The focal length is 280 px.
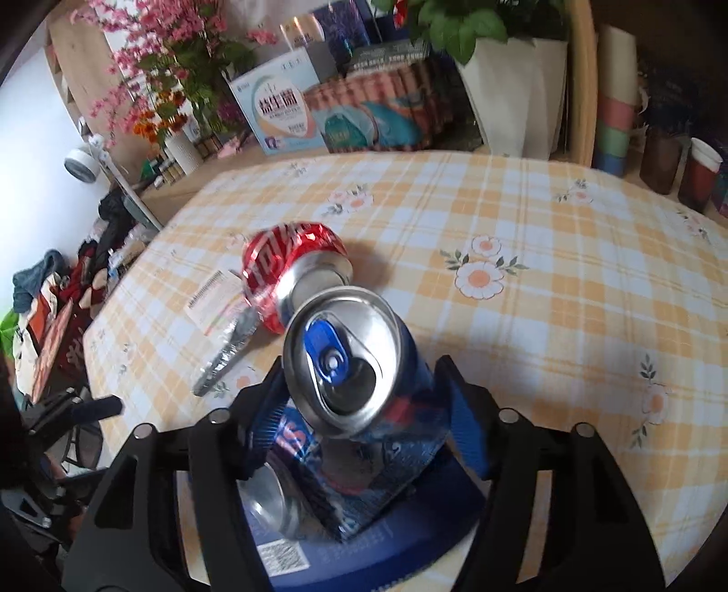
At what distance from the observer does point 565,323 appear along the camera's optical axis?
164 mm

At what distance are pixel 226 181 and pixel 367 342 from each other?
24.33 inches

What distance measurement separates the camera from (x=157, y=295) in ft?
1.148

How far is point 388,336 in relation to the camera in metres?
0.100

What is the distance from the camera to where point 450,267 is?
0.739 feet

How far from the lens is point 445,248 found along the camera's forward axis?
24.0 centimetres

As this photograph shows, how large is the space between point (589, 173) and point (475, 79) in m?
0.193

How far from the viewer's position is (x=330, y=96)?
1.228 ft

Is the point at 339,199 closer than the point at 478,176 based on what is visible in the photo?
No

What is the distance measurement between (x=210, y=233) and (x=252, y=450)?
1.396ft

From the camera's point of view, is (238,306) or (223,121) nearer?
(238,306)

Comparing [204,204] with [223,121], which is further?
[223,121]

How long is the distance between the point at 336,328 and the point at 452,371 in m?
0.048

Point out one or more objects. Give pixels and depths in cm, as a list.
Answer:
- red can (282, 273): 19.4 cm
- blue can (364, 387): 9.6 cm

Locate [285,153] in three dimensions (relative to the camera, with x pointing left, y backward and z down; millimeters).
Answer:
(199, -625, -348)

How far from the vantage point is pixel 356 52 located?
17.10 inches

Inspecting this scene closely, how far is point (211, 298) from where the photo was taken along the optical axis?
0.273m

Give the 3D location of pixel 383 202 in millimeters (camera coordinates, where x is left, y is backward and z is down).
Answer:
(-21, -309, -101)
